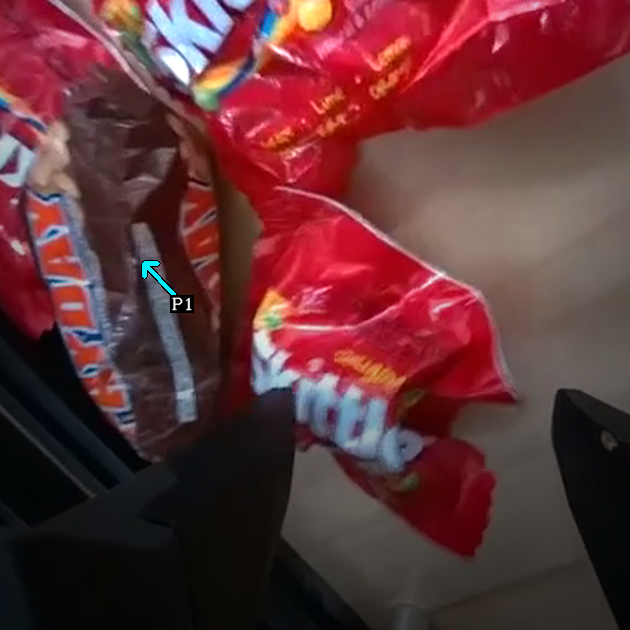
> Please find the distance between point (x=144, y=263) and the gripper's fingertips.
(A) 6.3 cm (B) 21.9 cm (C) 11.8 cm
A
